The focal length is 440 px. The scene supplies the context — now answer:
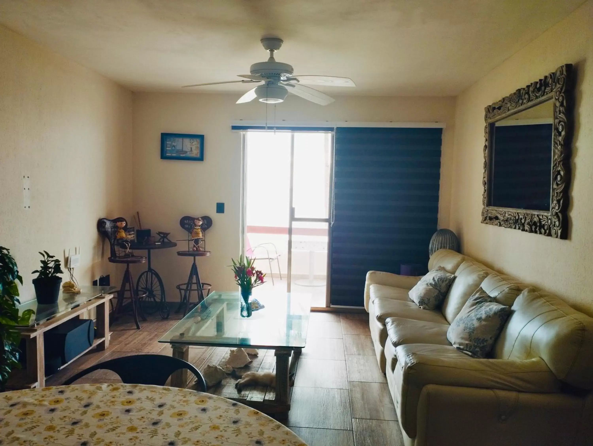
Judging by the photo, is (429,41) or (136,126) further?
(136,126)

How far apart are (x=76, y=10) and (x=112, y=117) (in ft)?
6.72

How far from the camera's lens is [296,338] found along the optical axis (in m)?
2.91

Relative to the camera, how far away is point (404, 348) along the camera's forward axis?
2.29m

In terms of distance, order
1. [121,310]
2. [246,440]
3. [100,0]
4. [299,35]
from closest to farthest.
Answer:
[246,440] < [100,0] < [299,35] < [121,310]

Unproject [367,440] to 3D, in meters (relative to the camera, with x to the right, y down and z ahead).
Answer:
(0.39, 1.21, 2.45)

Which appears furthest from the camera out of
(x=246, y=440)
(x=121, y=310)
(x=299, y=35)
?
(x=121, y=310)

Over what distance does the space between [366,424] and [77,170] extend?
126 inches

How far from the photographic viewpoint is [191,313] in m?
3.45

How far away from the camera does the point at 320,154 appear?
16.6 ft

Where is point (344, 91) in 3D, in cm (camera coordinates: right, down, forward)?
(51, -140, 470)

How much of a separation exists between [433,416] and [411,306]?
1.67 m

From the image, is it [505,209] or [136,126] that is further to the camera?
[136,126]

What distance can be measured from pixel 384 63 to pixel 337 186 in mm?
1634

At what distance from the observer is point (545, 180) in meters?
2.75

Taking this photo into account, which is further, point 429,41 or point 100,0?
point 429,41

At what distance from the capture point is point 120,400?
1.40m

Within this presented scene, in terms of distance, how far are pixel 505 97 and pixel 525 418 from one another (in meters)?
2.39

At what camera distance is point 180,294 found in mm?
5000

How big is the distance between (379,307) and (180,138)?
2979 millimetres

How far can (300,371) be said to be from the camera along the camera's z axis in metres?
3.38

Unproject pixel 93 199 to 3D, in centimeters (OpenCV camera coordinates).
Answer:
(-197, -23, 427)

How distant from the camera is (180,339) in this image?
2826 millimetres
